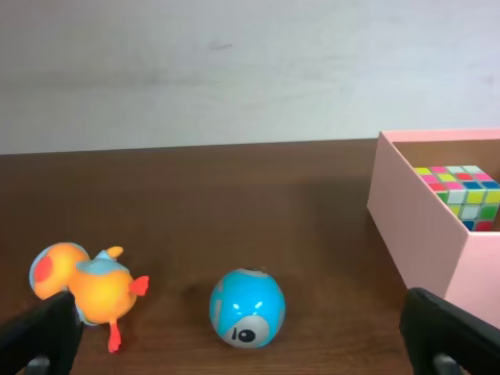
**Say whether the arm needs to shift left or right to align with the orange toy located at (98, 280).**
left

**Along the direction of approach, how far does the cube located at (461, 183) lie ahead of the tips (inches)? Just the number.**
9.9

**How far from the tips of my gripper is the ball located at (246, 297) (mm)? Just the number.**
155

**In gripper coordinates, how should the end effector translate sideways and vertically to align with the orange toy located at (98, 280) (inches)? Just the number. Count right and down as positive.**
-4.6, 4.5

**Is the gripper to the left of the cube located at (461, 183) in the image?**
yes

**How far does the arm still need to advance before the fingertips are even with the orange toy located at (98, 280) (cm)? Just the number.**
14.1

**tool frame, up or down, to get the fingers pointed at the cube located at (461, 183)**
down

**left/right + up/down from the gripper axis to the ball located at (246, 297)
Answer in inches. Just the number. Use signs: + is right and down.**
0.1, 4.2

